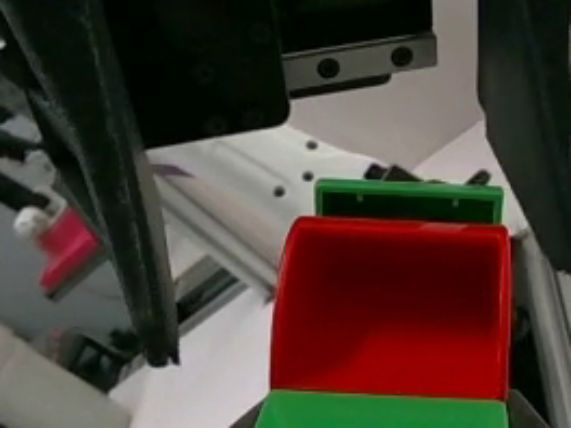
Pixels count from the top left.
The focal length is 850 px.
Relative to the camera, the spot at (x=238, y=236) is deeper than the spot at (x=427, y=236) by 72.9 cm.
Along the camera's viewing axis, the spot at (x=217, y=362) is 89.9 cm out.
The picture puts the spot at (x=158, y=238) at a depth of 17.0 cm.
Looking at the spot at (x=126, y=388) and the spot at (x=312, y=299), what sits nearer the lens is the spot at (x=312, y=299).
